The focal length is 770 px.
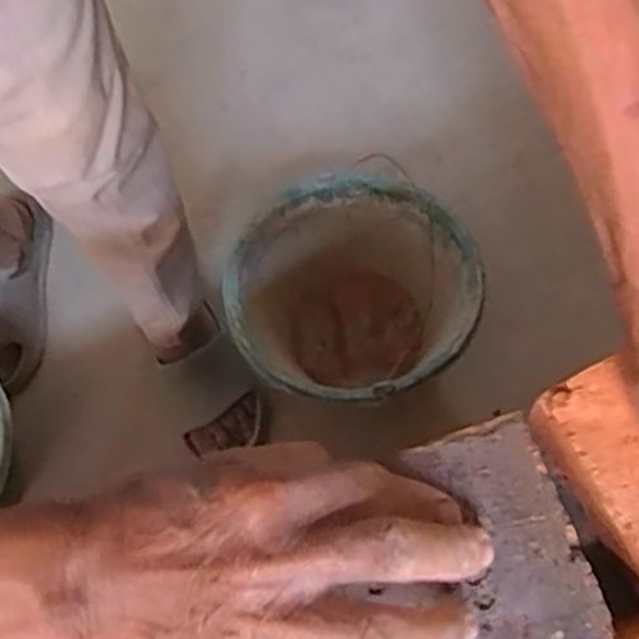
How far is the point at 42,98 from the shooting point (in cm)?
53.9

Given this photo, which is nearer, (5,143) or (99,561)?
(99,561)

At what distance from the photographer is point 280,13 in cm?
119.0

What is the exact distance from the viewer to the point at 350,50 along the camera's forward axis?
1171 millimetres

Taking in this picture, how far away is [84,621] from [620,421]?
22.9 centimetres

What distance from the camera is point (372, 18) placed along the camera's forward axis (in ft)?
3.876

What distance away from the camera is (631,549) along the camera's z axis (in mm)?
316

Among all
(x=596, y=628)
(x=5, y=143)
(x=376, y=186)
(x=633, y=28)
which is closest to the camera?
(x=633, y=28)

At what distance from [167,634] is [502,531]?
0.137 m

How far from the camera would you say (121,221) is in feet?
2.294

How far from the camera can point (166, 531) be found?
289 mm

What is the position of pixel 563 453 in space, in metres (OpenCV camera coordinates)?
(0.109, 0.060, 0.343)

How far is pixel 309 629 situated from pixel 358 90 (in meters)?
0.992

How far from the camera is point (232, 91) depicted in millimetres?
1144

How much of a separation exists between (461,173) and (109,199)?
1.959ft

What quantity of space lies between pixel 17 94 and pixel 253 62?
0.680 meters

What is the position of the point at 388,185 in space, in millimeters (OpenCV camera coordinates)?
(79, -154, 878)

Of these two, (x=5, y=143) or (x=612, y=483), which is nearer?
(x=612, y=483)

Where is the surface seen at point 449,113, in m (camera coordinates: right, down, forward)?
(0.193, -0.305, 1.128)

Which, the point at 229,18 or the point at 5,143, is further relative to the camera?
the point at 229,18

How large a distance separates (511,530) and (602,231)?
0.417 feet

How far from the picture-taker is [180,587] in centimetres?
28.3

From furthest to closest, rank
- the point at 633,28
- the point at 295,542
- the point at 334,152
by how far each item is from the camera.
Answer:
the point at 334,152 > the point at 295,542 > the point at 633,28
